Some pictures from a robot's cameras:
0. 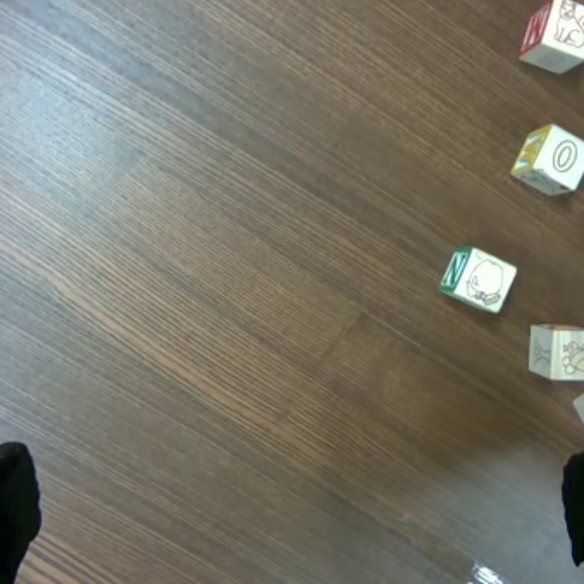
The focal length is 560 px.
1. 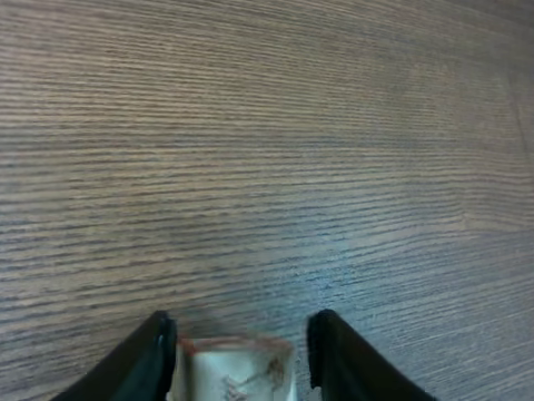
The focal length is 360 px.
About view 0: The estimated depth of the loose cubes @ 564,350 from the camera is thirty-four centimetres.
